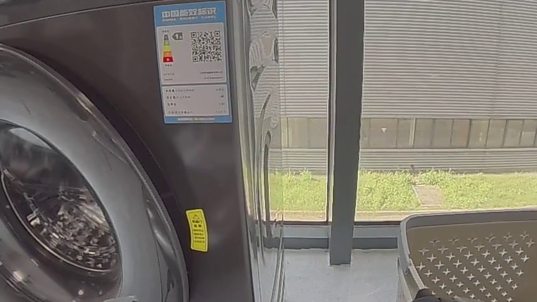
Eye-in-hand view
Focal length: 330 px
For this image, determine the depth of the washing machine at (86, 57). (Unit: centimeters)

29.5

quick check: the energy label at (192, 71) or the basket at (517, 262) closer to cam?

energy label

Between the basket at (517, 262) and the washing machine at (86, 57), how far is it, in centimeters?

83.4

